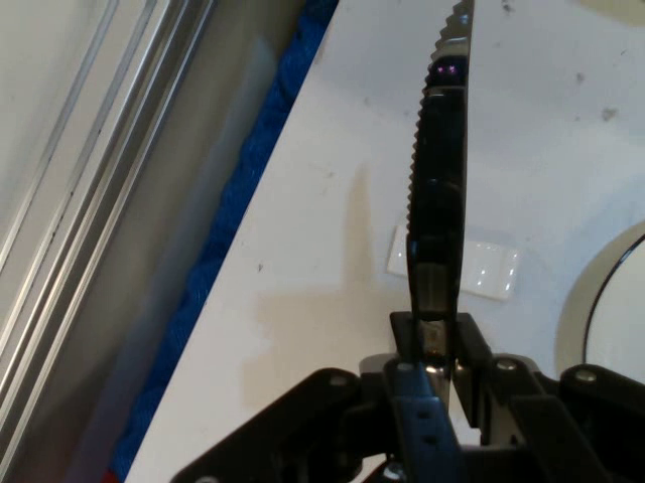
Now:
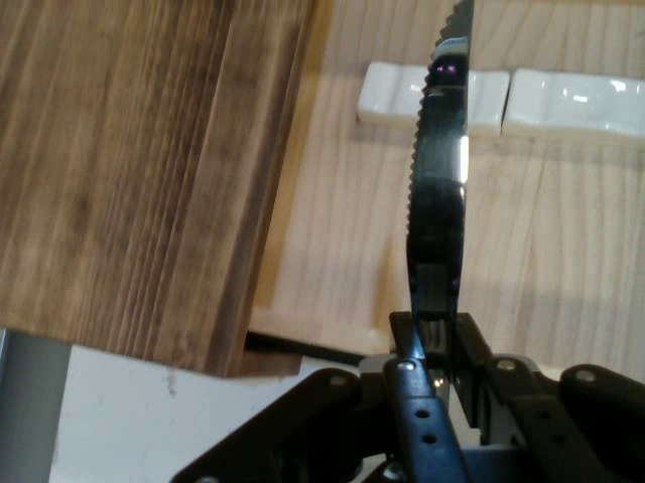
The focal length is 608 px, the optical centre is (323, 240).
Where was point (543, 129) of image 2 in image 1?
out of view
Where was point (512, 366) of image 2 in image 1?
on the gripper
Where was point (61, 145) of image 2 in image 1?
out of view
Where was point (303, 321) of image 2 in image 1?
out of view
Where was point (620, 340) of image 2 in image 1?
out of view
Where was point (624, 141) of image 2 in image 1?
out of view
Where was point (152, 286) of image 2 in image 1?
out of view
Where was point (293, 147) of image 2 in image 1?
out of view
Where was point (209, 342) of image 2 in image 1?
out of view
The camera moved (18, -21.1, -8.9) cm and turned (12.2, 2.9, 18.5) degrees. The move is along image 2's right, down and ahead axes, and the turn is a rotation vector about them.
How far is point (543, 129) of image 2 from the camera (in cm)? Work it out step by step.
Match in image 1: out of view, so can't triangulate
Depth ≈ 42.5 cm
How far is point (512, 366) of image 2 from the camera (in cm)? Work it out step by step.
Match in image 1: it moves with the camera, so can't triangulate
Depth ≈ 13.7 cm
